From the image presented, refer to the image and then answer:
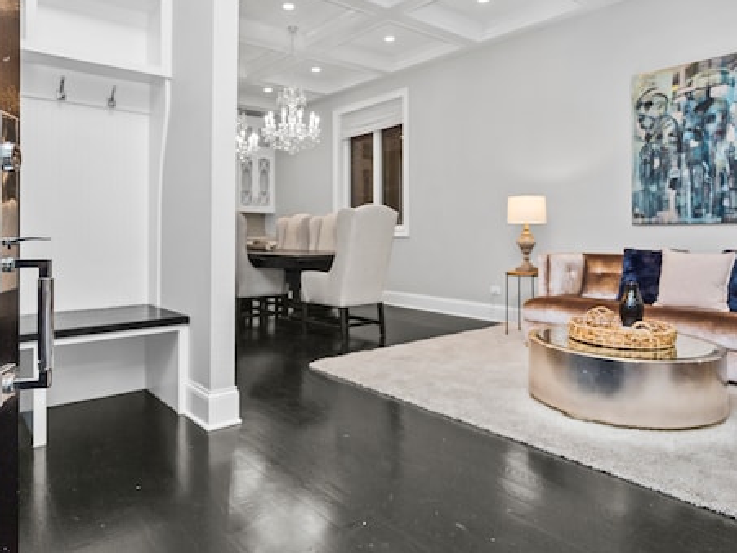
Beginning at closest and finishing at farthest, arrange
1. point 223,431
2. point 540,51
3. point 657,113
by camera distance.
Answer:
1. point 223,431
2. point 657,113
3. point 540,51

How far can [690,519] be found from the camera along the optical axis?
68.3 inches

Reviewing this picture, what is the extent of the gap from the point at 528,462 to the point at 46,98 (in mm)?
2782

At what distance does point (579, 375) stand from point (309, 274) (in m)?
2.73

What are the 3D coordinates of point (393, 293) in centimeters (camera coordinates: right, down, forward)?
(31, 21, 681)

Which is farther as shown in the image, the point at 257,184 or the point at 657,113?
the point at 257,184

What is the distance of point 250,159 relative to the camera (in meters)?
8.18

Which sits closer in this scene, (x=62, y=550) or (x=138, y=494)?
(x=62, y=550)

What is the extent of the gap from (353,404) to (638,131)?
3.31 metres

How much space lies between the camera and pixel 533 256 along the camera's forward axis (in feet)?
17.3

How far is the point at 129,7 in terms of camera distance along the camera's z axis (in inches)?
111

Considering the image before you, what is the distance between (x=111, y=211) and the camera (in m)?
2.93

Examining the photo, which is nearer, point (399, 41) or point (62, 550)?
point (62, 550)

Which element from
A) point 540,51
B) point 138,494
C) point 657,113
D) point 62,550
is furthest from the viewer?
point 540,51

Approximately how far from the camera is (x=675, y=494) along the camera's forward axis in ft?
6.12

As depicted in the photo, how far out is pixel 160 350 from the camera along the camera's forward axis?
117 inches

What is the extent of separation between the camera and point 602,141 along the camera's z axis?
464 cm

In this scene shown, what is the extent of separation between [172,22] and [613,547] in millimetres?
2960

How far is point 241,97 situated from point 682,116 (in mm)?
5471

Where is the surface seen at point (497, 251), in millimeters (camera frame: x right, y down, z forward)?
(1331, -267, 5573)

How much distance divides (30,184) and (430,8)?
3.80 meters

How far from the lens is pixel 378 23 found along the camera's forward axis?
5081 mm

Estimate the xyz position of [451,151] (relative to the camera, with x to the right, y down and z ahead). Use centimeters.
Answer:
(93, -139, 597)
